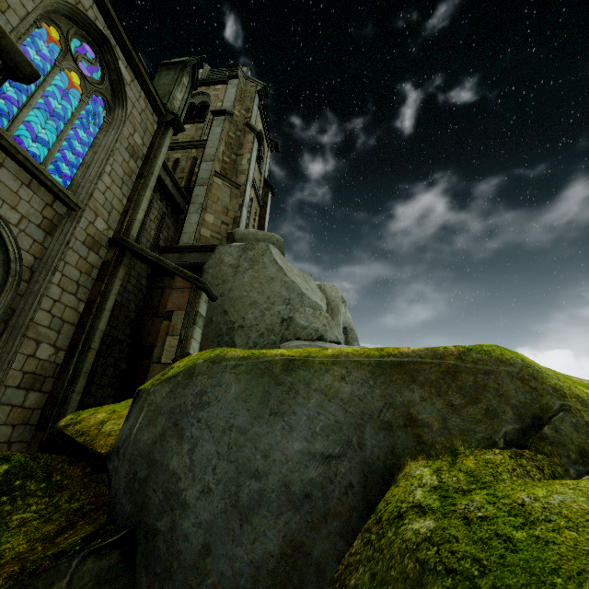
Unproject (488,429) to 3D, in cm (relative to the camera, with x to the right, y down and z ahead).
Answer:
(117, 82, 178)

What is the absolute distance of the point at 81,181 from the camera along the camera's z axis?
341 inches

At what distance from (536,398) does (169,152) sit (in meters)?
18.9

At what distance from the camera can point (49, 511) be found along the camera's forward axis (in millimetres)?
3100

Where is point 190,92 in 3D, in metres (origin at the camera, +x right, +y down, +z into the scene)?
(-4.97, -9.60, 14.00)

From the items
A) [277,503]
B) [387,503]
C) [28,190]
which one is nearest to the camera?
[387,503]

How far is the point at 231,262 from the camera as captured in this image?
10711 mm

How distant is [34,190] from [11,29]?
337cm

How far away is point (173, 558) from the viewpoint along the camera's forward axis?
2004mm

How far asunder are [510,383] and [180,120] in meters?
14.1

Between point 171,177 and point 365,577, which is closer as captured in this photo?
point 365,577

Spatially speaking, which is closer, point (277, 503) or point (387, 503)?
point (387, 503)

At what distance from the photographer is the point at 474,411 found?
187 cm

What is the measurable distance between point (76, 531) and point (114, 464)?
0.68 metres

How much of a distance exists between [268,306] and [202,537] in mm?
7794

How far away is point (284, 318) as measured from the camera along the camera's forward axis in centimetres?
940

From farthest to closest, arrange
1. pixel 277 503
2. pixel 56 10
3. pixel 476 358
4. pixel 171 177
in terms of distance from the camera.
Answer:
pixel 171 177
pixel 56 10
pixel 476 358
pixel 277 503

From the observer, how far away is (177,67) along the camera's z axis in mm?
13281

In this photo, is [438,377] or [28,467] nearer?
[438,377]

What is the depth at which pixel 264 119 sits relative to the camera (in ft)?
69.1

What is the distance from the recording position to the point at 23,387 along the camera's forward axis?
6703 mm

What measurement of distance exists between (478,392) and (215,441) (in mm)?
1923

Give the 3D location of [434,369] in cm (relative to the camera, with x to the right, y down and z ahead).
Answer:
(101, 54, 211)
